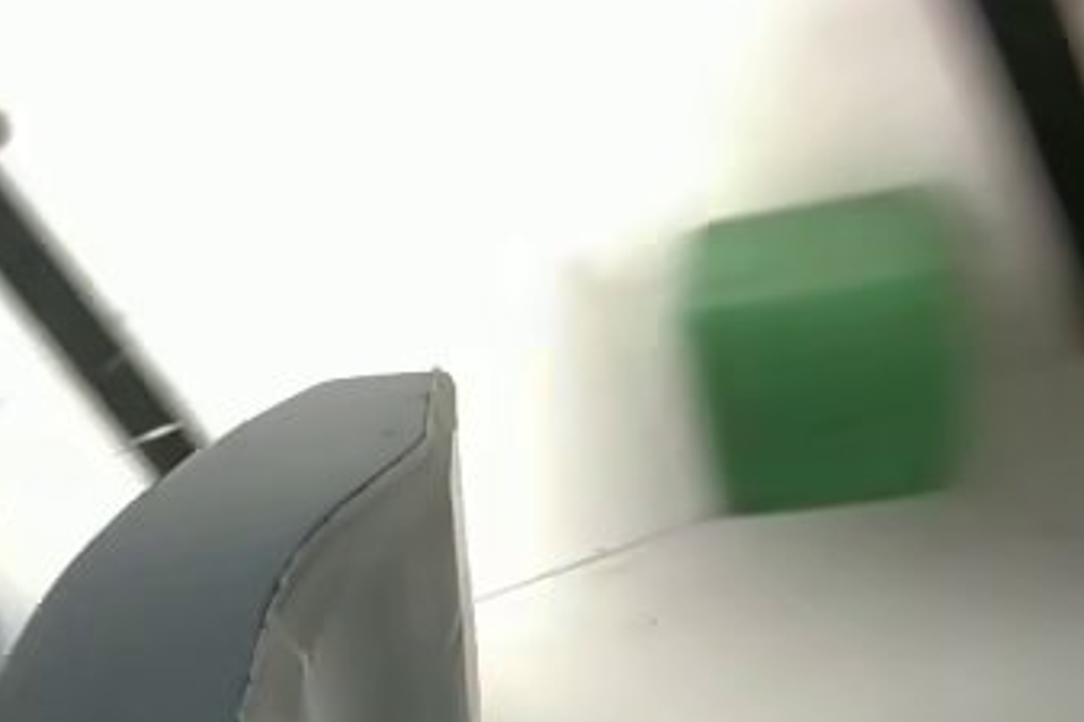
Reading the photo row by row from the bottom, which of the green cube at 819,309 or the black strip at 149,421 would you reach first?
The black strip
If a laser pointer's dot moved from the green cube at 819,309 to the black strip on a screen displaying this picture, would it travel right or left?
Left
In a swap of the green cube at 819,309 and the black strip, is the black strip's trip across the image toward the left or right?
Right
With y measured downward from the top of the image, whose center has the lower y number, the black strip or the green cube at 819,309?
The green cube
